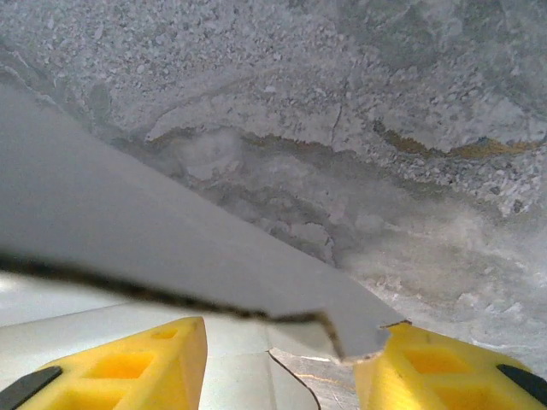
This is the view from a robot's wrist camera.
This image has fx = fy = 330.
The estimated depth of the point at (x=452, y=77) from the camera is 83 millimetres.
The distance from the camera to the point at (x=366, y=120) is 94 millimetres.
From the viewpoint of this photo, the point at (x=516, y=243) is 89 millimetres away.
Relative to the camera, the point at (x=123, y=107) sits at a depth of 122 millimetres.
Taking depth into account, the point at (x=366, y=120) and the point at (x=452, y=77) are 23 millimetres apart.
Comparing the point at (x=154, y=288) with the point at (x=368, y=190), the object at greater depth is the point at (x=154, y=288).
